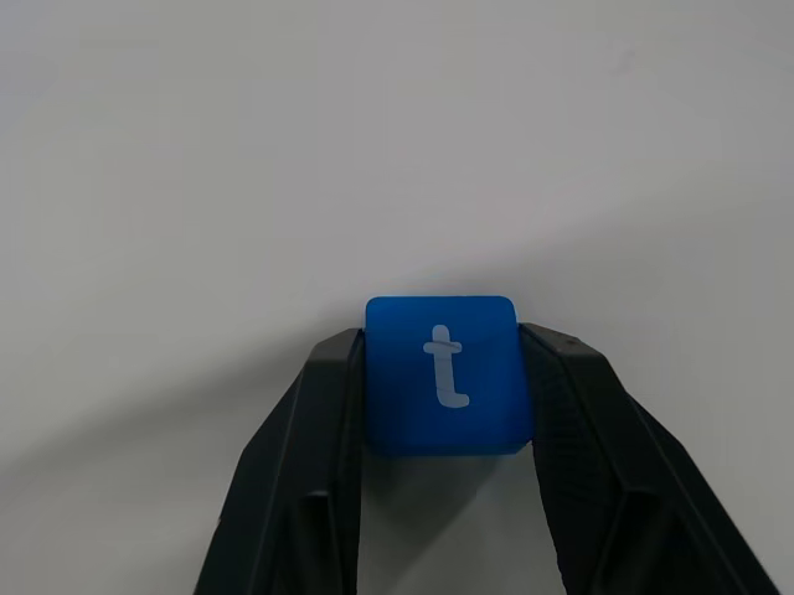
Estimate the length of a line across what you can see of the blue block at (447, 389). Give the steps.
Real size ≈ 3.0 cm
Edges: (446, 297), (449, 454)
Size in pixels = √((449 − 446)² + (454 − 297)²) = 157 px
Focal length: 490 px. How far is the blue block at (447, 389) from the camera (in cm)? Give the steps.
Depth = focal length × real size / size in pixels = 490 × 3.0 / 157 = 9.4 cm
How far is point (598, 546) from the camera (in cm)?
6.3
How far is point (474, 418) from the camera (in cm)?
8.7
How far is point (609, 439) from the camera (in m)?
0.063
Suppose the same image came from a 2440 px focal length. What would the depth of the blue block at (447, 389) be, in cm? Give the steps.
Depth = focal length × real size / size in pixels = 2440 × 3.0 / 157 = 46.6 cm
